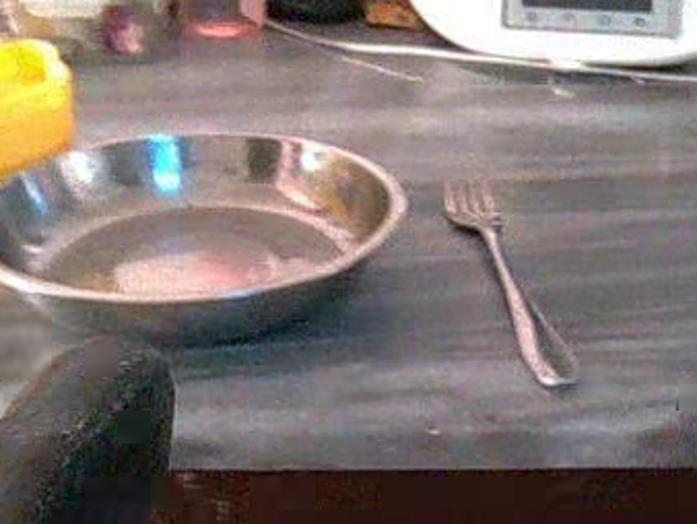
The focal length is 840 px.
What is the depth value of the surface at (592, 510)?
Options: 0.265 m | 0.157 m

0.265 m

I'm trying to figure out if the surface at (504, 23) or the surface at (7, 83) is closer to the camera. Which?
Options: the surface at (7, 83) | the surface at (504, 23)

the surface at (7, 83)

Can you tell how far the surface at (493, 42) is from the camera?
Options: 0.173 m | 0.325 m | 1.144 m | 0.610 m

0.610 m

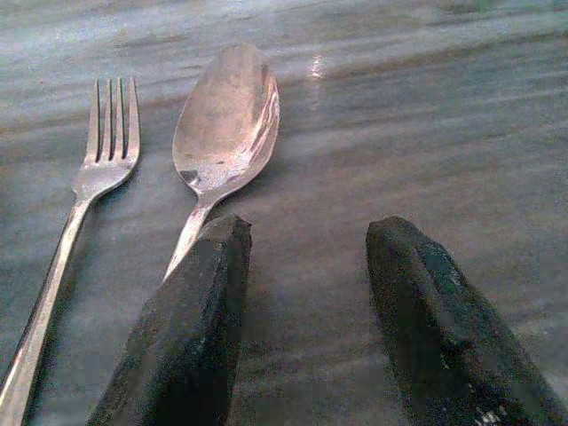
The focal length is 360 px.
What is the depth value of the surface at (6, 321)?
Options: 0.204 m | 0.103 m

0.103 m

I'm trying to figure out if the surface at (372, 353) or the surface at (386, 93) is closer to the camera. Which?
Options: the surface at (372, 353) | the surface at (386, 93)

the surface at (372, 353)

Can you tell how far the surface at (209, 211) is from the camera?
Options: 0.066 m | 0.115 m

0.115 m

